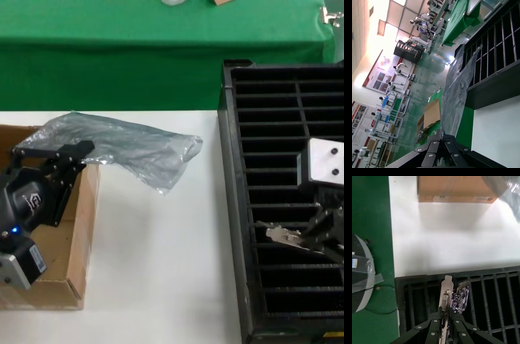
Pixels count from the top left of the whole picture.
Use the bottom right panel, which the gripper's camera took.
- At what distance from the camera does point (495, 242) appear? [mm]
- 535 mm
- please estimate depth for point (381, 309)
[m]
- 1.097 m
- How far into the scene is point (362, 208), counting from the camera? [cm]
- 120.5 cm
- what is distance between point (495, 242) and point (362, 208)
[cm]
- 116.7 cm
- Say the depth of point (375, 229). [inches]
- 46.9 in
